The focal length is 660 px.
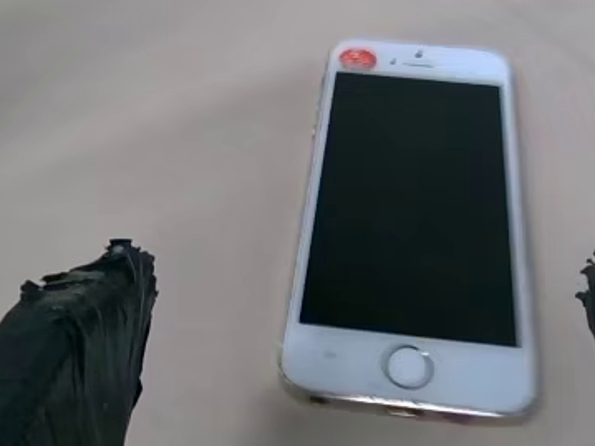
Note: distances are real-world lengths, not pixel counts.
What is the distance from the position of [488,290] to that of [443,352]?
1.9 cm

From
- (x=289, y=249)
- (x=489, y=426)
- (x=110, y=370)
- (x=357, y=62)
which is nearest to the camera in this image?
(x=110, y=370)

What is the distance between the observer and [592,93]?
189mm

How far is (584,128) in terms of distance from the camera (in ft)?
0.59

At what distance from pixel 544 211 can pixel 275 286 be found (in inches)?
2.75

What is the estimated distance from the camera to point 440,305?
0.14m

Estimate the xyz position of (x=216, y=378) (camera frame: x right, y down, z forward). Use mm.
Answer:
(-17, 33, 139)

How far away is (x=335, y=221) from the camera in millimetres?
159

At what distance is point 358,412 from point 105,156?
3.81 inches

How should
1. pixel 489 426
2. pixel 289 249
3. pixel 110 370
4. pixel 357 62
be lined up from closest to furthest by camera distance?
1. pixel 110 370
2. pixel 489 426
3. pixel 289 249
4. pixel 357 62

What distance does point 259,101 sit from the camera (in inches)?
7.48

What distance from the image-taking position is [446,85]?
0.619 ft

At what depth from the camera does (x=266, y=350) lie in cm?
14.4

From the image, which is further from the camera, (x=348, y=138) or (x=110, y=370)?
(x=348, y=138)

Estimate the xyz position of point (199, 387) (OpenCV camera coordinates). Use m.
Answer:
(-0.021, 0.035, 0.138)

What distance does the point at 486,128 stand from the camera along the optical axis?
0.18 m

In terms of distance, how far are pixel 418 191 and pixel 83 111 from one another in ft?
0.32

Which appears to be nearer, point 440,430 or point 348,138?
point 440,430

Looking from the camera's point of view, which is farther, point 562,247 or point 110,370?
point 562,247

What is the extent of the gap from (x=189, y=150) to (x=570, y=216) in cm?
10.1

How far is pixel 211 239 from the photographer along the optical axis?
162 mm

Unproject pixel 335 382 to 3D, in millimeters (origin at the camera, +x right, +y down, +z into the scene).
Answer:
(8, 33, 135)
